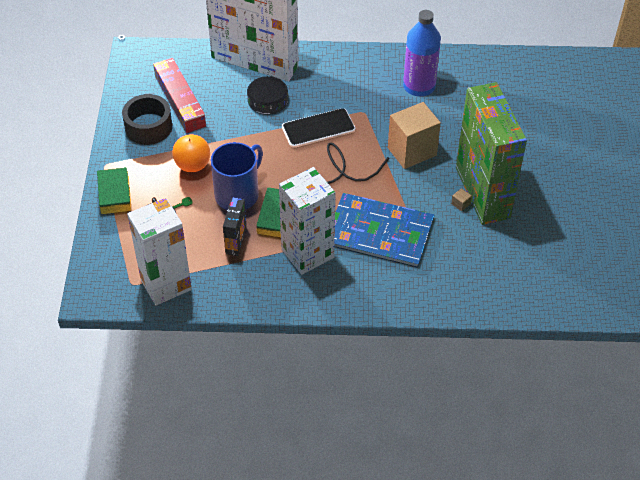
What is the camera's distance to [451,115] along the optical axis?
2429 mm

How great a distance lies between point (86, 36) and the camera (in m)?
3.63

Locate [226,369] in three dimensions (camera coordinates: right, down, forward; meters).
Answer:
(-0.232, 0.322, 2.896)

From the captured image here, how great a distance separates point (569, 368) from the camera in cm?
290.1

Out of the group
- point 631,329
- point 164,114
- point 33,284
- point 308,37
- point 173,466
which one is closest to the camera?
point 631,329

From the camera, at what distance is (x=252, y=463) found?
2.74 meters

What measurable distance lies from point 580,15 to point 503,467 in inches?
64.01

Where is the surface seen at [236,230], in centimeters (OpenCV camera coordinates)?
(-15.4, -1.7, 214.3)

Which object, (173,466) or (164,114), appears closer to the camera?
(164,114)

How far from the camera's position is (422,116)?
229.3cm

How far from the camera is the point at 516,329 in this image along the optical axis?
2.10 m

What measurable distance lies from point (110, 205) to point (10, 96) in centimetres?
138.1

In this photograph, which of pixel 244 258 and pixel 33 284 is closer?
pixel 244 258

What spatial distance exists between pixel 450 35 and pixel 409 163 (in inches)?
55.74

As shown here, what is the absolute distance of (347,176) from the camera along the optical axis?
231.8 cm

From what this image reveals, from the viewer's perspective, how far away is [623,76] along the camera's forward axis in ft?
8.21

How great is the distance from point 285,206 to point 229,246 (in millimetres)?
164

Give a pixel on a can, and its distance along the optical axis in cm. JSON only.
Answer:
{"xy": [267, 95], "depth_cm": 241.4}
